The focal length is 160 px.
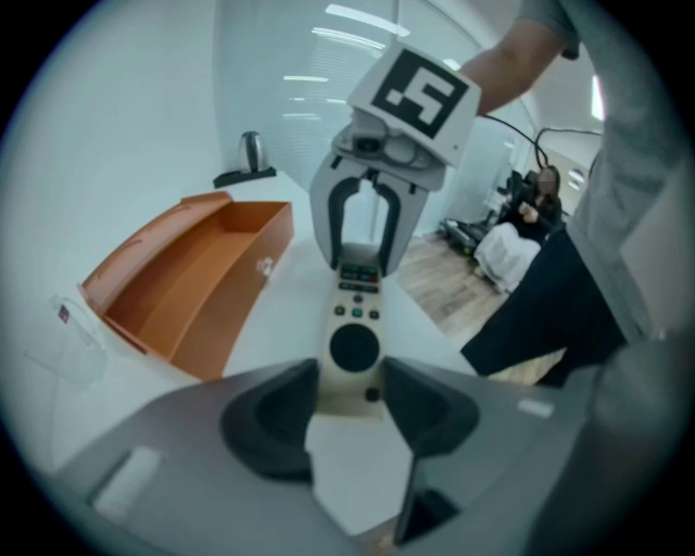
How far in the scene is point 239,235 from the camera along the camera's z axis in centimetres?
25.2

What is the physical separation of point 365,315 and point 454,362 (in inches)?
3.90

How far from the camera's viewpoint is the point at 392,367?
9.0 cm

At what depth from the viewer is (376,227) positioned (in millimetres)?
1494

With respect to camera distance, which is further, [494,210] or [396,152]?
[494,210]

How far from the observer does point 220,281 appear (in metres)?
0.11

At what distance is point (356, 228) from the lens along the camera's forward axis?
142.5 centimetres

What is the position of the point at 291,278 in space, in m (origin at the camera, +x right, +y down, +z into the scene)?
(-0.069, -0.002, 0.194)

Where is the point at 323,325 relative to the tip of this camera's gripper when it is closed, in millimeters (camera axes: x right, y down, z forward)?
(-32, -11, 42)

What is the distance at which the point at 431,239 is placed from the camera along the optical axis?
1.79m

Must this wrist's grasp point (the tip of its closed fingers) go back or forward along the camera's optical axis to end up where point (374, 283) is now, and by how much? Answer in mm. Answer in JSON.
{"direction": "forward", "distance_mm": 36}

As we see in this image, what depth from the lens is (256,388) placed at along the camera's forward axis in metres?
0.05

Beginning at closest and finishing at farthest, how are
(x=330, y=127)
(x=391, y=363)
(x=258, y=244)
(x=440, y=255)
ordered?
1. (x=391, y=363)
2. (x=258, y=244)
3. (x=330, y=127)
4. (x=440, y=255)

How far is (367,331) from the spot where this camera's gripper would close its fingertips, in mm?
18

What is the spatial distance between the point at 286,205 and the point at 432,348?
0.25m

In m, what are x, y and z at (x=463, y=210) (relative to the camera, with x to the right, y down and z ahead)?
(1.609, -0.988, 1.924)

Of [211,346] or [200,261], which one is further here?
[200,261]

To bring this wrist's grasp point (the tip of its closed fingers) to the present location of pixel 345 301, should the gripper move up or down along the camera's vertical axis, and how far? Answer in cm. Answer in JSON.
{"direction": "up", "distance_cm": 3.6}

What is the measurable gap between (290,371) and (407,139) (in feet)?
0.58

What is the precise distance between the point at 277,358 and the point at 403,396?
10.4cm

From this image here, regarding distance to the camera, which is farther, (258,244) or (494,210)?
(494,210)

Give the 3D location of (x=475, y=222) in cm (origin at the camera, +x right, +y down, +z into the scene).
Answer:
(211.9, -97.8, 226.0)

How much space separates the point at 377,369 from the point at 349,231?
140.1 centimetres

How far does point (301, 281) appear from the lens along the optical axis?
19.1 cm

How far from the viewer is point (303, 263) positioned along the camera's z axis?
21.6 cm

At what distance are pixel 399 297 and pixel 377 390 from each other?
10.9 cm

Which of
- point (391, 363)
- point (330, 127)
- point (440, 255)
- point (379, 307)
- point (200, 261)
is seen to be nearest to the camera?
point (391, 363)
